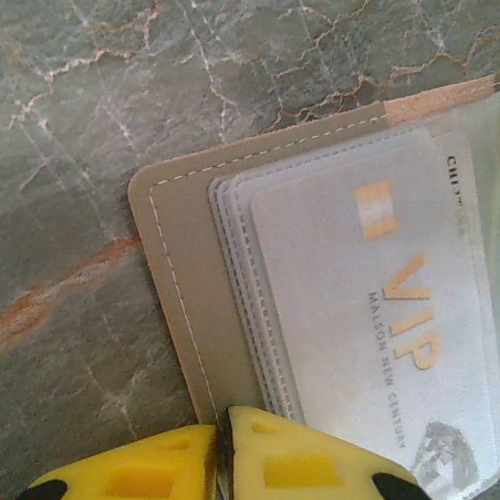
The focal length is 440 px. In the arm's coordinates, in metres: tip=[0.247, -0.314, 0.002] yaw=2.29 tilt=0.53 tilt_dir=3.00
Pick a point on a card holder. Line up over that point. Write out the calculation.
Card holder: pixel (187, 299)
Going straight down, the gripper lands at: (217, 426)
Gap right in the image ≈ -0.007 m
Gap up in the image ≈ 0.029 m
Image right, in the arm's axes = (cos(yaw), sin(yaw)) = (cos(2.29), sin(2.29)) = (-0.659, 0.752)
Image up, in the arm's axes = (-sin(yaw), cos(yaw)) = (-0.752, -0.659)
Move = gap right × image right + gap up × image up = -0.007 × (-0.659, 0.752) + 0.029 × (-0.752, -0.659) = (-0.017, -0.024) m
New position = tip + move = (0.247, -0.314) + (-0.017, -0.024) = (0.230, -0.338) m
Distance to move = √((-0.017)² + (-0.024)²) = 0.029 m
Lined up before moving (within 0.02 m)? 0.029 ≥ 0.02, so no
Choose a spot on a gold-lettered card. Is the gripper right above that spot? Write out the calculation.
Gold-lettered card: pixel (385, 299)
Going straight down, the gripper lands at: (217, 426)
Gap right in the image ≈ 0.032 m
Gap up in the image ≈ 0.028 m
Image right, in the arm's axes = (cos(yaw), sin(yaw)) = (cos(2.29), sin(2.29)) = (-0.659, 0.752)
Image up, in the arm's axes = (-sin(yaw), cos(yaw)) = (-0.752, -0.659)
Move = gap right × image right + gap up × image up = 0.032 × (-0.659, 0.752) + 0.028 × (-0.752, -0.659) = (-0.042, 0.006) m
New position = tip + move = (0.247, -0.314) + (-0.042, 0.006) = (0.205, -0.308) m
Distance to move = √((-0.042)² + 0.006²) = 0.042 m
Lined up (within 0.02 m)? 0.042 ≥ 0.02, so no
